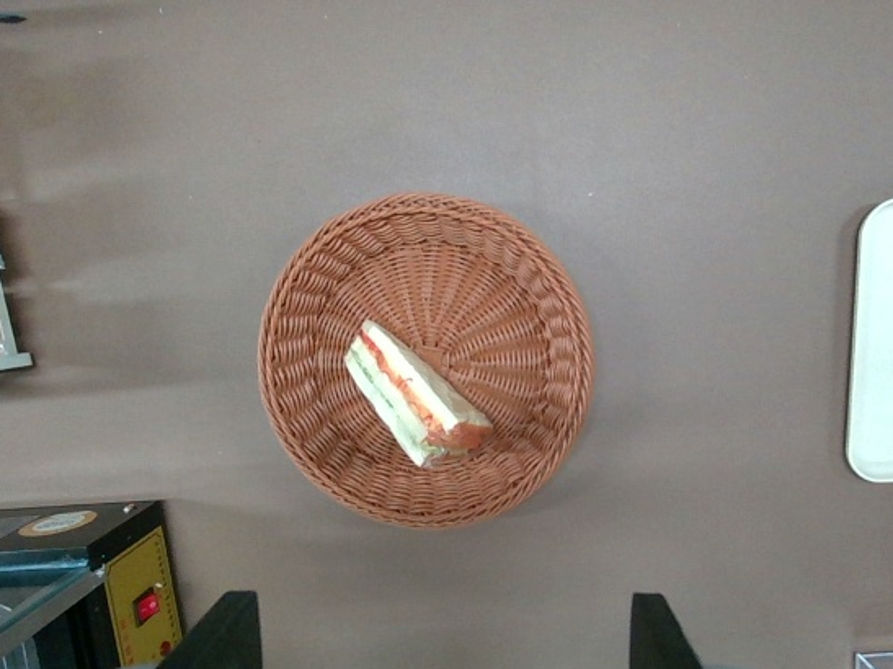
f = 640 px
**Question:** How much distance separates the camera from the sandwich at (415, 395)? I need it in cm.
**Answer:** approximately 51.0 cm

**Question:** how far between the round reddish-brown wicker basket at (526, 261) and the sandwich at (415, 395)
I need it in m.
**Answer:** approximately 0.152 m

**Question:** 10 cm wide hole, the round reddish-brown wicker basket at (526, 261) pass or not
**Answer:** no

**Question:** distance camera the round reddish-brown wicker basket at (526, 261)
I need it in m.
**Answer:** approximately 0.547 m

